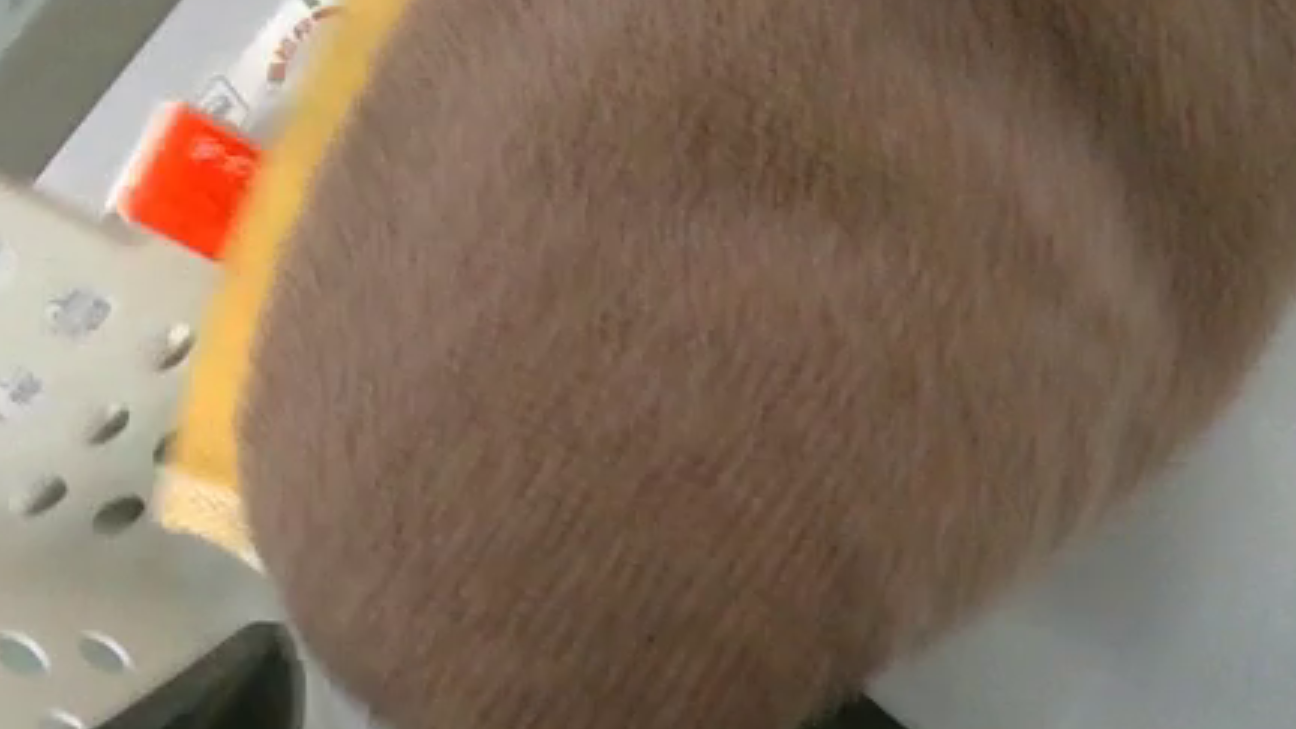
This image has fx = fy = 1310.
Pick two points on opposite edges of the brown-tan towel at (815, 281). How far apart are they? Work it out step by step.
Physical size ≈ 8.2 cm
Edge pixels: (414, 3), (1126, 497)
Size in pixels = sqrt((1126 - 414)^2 + (497 - 3)^2) = 867 px
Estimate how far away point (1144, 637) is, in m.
0.153
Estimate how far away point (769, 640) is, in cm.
11.1
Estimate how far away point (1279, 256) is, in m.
0.120
